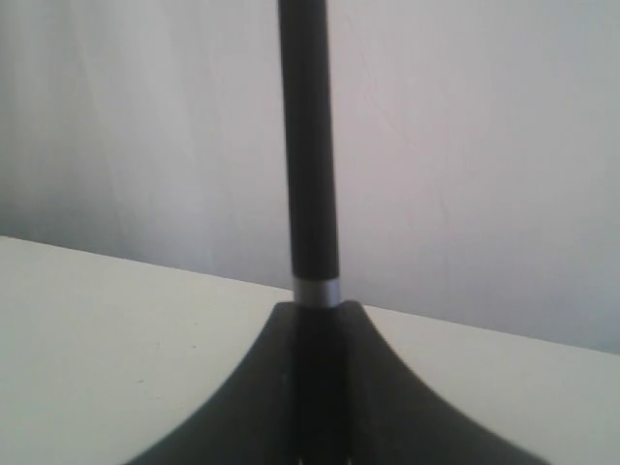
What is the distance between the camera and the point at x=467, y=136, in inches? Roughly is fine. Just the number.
20

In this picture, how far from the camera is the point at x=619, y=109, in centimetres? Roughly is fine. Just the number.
45

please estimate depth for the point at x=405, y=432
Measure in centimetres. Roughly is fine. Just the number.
7

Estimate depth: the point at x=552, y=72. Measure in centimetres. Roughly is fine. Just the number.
46

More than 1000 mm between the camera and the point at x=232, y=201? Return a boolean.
False

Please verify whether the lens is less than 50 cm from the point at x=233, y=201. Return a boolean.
False

